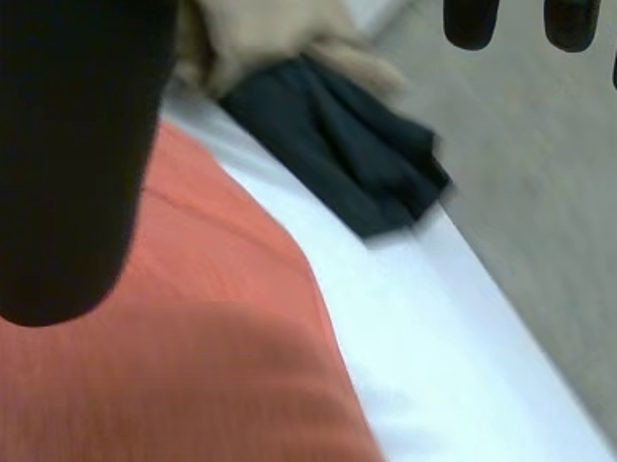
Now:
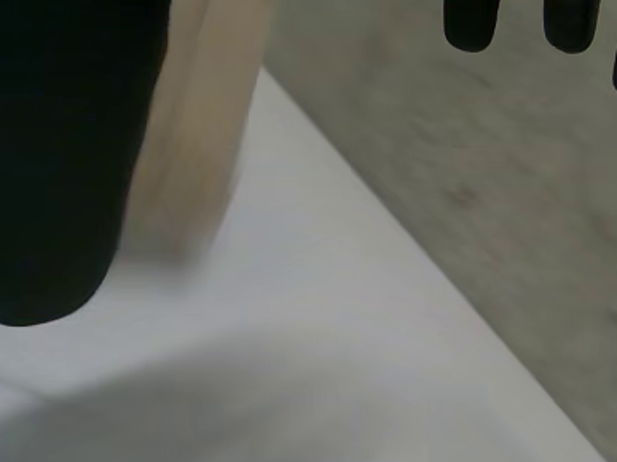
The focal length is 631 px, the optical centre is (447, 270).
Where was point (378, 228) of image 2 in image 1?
out of view
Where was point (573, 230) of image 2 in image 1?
out of view
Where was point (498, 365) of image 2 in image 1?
out of view
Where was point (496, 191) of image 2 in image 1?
out of view
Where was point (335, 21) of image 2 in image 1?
out of view
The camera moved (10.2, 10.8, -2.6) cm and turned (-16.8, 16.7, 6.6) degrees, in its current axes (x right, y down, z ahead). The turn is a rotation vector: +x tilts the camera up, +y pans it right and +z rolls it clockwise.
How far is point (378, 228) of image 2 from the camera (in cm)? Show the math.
In image 1: out of view, so can't triangulate
Depth by eye ~ 60.9 cm
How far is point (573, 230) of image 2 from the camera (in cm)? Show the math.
In image 1: out of view, so can't triangulate
Depth by eye ~ 64.6 cm
